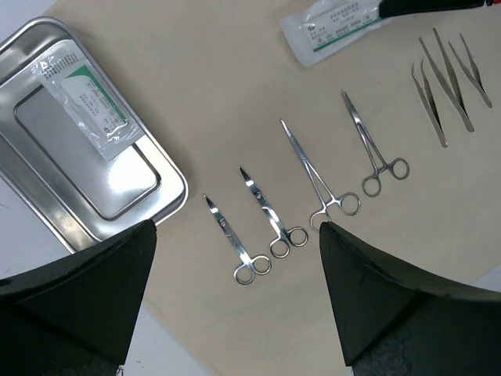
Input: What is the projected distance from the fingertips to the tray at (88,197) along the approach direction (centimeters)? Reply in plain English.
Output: Estimated 14.6 centimeters.
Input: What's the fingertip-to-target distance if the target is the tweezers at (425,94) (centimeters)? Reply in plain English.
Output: About 34.9 centimeters.
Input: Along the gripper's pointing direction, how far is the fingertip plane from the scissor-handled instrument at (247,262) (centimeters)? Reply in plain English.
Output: About 10.3 centimeters.
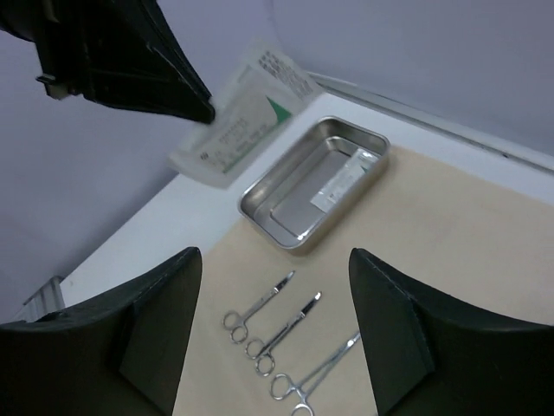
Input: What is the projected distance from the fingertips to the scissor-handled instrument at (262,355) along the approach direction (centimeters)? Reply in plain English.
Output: Estimated 6.0 centimeters.
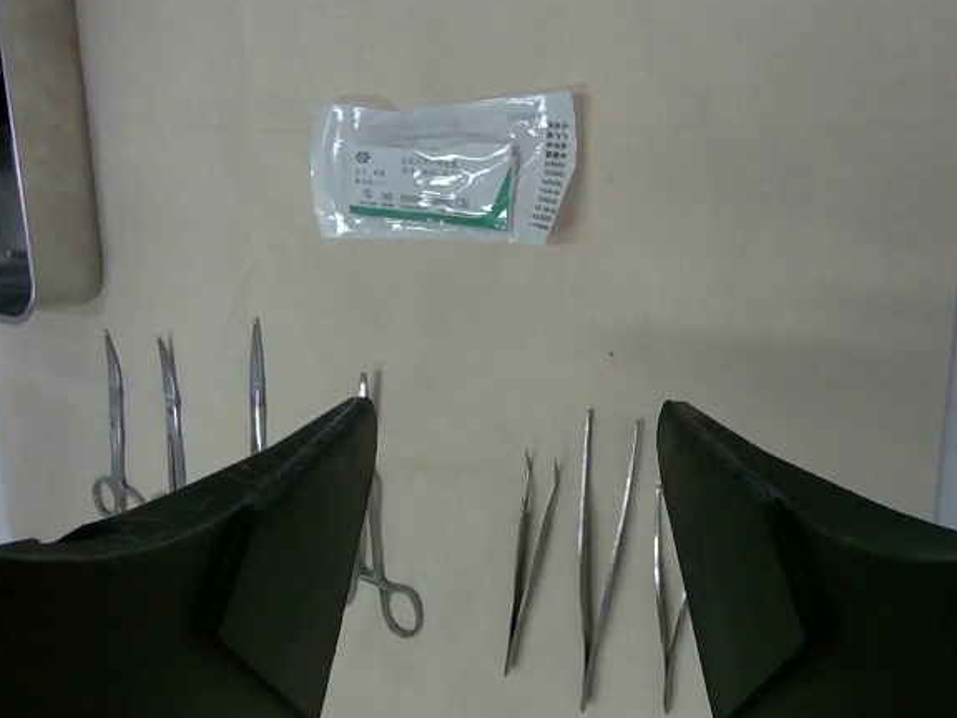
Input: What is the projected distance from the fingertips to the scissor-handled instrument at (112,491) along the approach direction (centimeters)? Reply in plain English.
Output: Estimated 11.3 centimeters.
